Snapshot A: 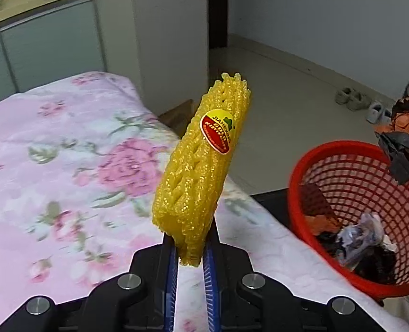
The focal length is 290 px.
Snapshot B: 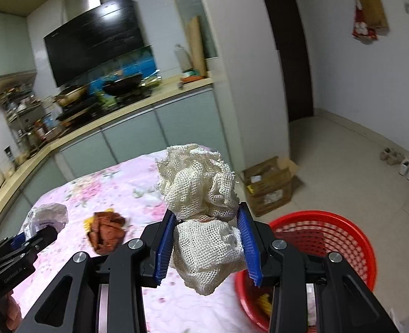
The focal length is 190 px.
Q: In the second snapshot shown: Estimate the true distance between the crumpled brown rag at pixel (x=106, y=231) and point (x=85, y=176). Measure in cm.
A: 37.9
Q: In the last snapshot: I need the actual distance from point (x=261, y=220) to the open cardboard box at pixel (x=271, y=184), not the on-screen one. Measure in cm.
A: 23.4
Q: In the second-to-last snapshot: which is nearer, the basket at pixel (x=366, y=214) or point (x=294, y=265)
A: point (x=294, y=265)
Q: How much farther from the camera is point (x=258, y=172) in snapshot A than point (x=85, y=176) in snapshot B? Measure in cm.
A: 67.8
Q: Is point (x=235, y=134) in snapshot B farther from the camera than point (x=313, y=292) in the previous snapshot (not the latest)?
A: yes
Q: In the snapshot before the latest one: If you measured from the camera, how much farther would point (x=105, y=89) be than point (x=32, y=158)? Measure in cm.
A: 12.0
